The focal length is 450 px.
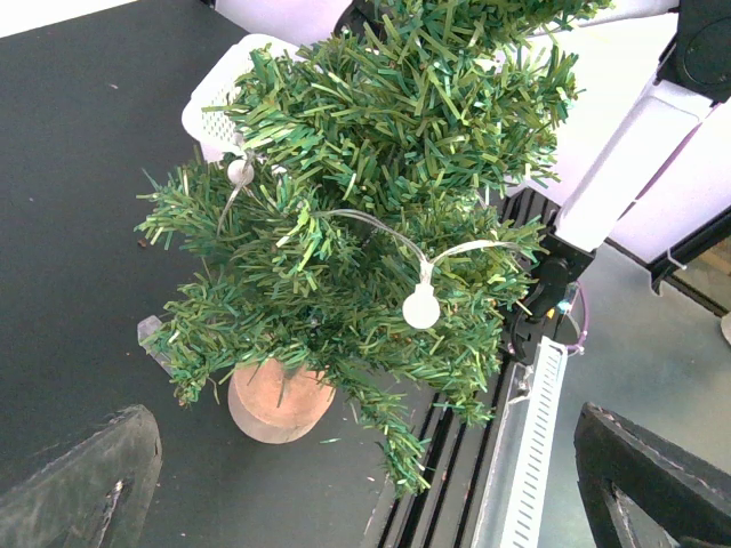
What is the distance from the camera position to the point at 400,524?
0.422 meters

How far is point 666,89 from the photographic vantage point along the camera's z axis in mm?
398

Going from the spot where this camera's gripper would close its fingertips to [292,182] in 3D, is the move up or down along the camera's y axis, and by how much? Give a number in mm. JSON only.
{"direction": "up", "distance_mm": 71}

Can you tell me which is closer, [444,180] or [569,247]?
[444,180]

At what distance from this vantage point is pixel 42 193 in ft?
1.573

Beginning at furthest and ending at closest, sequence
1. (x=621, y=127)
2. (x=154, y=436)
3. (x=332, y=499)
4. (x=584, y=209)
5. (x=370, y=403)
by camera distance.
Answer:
(x=584, y=209), (x=621, y=127), (x=332, y=499), (x=370, y=403), (x=154, y=436)

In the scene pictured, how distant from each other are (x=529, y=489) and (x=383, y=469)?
173 millimetres

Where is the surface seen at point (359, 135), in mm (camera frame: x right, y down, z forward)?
(-3, -65, 206)

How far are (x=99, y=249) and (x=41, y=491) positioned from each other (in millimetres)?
471

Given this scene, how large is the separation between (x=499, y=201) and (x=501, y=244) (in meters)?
0.673

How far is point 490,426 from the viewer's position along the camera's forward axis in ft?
1.715

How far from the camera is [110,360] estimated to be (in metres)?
0.408

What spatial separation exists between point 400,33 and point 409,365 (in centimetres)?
18.6

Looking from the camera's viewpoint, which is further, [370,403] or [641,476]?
[370,403]

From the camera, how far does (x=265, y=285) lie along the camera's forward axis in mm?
245

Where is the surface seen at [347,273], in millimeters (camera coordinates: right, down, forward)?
(-10, -2, 238)

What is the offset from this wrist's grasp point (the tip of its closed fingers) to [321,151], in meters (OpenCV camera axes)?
(-0.020, -0.088, 0.099)

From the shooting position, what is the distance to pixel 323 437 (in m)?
0.439

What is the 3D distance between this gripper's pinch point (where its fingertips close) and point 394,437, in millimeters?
193

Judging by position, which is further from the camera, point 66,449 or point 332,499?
point 332,499

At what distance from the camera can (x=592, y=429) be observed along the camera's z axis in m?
0.088

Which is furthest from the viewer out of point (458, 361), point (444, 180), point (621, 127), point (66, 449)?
point (621, 127)

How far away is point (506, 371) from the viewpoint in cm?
57.4

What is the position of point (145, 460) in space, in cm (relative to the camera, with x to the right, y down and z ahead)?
(-4.5, 3.7, 9.0)

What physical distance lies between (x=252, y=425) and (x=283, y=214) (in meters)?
0.280

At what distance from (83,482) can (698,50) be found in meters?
0.481

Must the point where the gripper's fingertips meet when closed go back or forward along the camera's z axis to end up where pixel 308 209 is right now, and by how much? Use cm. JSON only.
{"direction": "forward", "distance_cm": 8.8}
